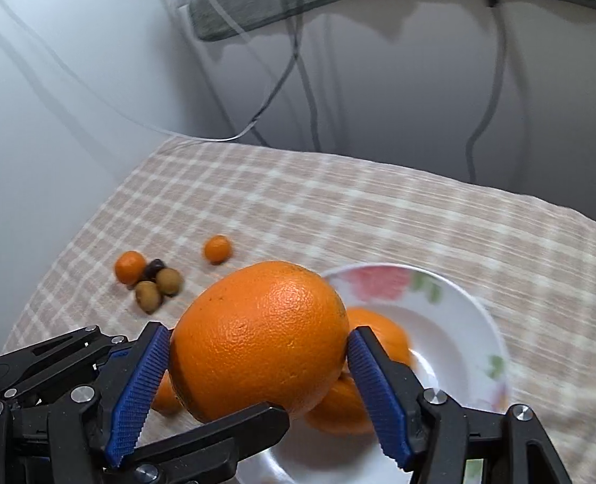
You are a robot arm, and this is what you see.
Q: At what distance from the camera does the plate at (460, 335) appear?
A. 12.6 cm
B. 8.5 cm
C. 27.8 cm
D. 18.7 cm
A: D.
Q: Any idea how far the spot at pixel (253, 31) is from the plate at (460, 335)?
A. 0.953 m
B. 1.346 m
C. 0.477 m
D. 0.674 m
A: C.
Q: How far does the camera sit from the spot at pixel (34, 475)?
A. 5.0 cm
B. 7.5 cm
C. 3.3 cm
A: A.
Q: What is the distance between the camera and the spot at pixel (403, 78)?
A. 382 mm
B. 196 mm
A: A.
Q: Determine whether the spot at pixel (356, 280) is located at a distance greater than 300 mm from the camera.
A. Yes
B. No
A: B.
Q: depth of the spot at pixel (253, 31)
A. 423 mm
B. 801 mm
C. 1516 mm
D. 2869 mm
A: A.
